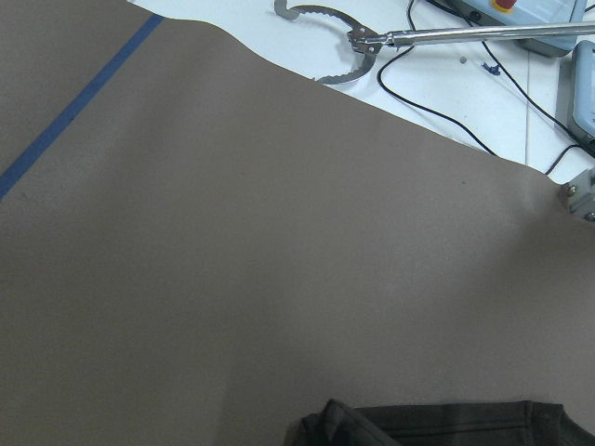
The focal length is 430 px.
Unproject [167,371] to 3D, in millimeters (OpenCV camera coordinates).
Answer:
(-68, 76, 225)

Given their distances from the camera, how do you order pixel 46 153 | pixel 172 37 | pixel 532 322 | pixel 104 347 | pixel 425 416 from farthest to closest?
pixel 172 37 → pixel 532 322 → pixel 46 153 → pixel 425 416 → pixel 104 347

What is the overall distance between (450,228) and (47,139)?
11.01 inches

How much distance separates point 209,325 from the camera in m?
0.24

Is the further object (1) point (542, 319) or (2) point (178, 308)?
(1) point (542, 319)

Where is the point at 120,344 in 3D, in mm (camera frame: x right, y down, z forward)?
(-93, 62, 226)

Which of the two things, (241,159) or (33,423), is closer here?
(33,423)

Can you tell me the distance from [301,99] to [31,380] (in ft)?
0.85

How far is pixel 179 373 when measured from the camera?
0.23 metres

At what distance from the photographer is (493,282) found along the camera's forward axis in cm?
30.2

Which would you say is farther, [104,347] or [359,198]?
[359,198]

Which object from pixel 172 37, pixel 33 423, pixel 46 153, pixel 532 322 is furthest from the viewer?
pixel 172 37

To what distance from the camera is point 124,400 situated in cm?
21.3

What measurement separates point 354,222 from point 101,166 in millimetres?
169

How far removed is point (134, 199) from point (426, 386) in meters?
0.21

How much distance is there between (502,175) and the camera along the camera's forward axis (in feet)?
1.17

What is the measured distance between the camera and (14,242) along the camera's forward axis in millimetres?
238

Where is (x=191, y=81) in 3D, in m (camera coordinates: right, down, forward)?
(-0.080, -0.109, 0.328)

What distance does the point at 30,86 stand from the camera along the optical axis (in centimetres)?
29.1

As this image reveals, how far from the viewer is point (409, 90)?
547 millimetres

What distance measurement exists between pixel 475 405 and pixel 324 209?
15.2 centimetres

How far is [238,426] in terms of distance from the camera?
8.66 inches

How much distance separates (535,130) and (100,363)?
572mm
